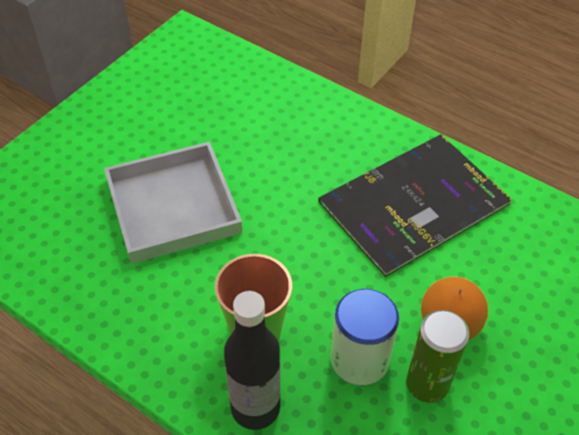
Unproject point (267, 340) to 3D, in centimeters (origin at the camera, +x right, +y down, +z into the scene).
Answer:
(-2.3, 12.6, 79.1)

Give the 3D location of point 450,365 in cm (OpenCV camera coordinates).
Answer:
(17.9, 16.4, 85.7)

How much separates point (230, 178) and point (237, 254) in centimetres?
13.8

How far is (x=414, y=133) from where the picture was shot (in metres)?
1.213

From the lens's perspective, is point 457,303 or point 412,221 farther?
point 412,221

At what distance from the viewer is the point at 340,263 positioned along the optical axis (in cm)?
106.0

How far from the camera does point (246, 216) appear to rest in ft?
3.639

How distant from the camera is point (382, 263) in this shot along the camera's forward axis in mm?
1047

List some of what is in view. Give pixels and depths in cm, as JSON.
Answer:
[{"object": "cup", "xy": [258, 280], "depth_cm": 96.3}, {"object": "tray", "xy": [172, 202], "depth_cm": 112.0}]

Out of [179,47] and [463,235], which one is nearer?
[463,235]

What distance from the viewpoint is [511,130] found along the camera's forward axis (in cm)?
251.5

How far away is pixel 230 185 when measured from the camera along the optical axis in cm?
114.5

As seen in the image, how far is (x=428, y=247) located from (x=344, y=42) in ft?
6.064

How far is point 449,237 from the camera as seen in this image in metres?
1.084

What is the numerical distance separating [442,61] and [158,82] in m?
1.661

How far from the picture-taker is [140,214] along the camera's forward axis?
1106mm

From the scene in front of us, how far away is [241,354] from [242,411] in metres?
0.120

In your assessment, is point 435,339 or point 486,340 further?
point 486,340
